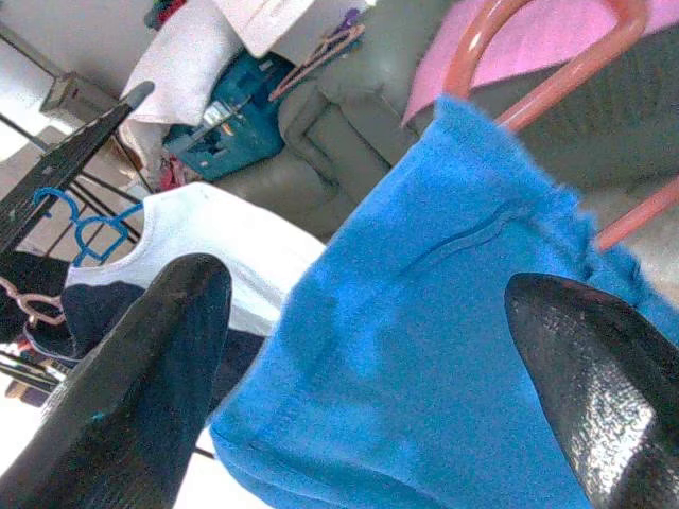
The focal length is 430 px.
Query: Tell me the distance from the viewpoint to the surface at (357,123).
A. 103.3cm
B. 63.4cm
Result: A
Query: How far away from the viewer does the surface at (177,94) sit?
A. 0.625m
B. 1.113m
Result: B
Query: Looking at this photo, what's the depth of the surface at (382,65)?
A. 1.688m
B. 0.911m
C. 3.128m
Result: B
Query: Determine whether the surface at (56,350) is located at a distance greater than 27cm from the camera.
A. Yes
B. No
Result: A
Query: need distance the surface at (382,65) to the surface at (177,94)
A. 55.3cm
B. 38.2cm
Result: A
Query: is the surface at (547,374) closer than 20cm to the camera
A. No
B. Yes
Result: B
